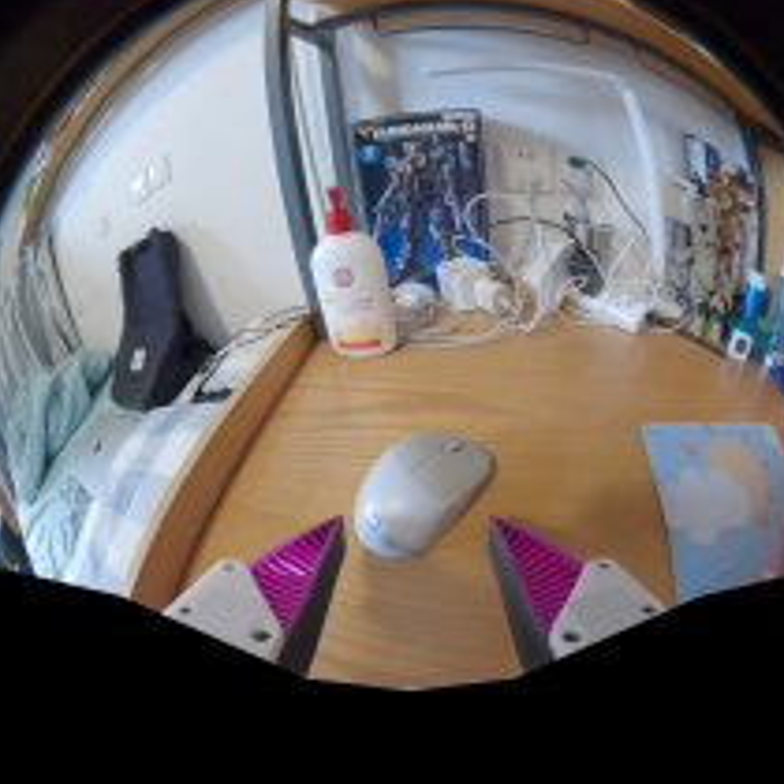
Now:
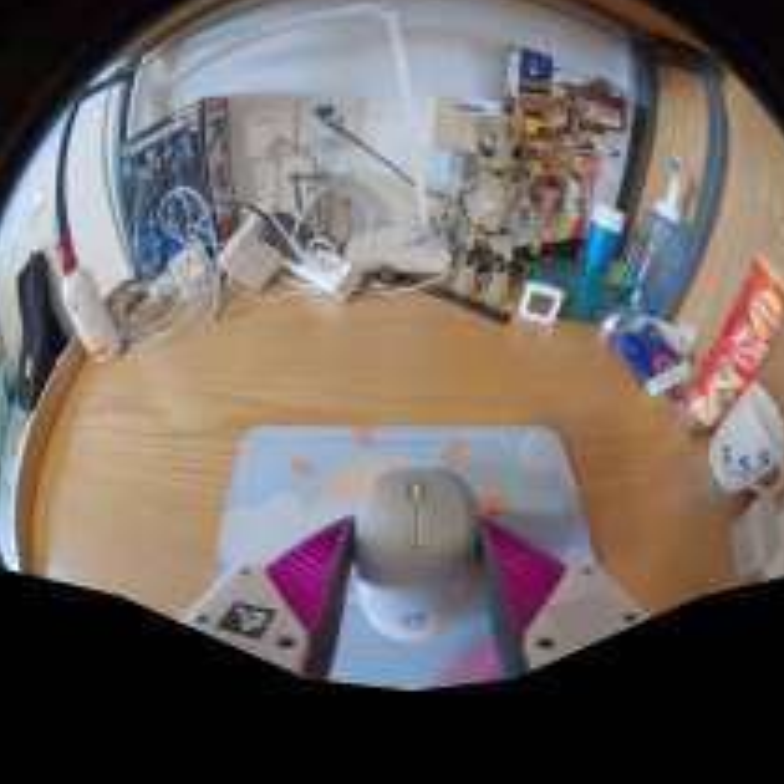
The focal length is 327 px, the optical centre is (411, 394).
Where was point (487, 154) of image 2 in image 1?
[702, 230]
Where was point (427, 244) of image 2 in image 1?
[663, 294]
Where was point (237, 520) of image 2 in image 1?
[669, 493]
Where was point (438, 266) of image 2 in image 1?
[678, 313]
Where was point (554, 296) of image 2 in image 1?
[747, 340]
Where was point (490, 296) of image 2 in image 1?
[712, 339]
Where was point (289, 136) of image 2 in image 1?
[547, 176]
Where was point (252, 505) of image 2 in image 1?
[674, 480]
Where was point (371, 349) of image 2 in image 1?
[676, 371]
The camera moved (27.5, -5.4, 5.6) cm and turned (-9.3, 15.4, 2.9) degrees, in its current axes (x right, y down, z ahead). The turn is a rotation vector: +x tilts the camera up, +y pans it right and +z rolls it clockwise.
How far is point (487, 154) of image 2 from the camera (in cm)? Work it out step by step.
Same point in image 1: (702, 230)
Lens distortion: too large to triangulate
Depth ≈ 30.1 cm
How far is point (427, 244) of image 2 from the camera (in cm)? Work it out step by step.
Same point in image 1: (663, 294)
Lens distortion: too large to triangulate
Depth ≈ 41.6 cm
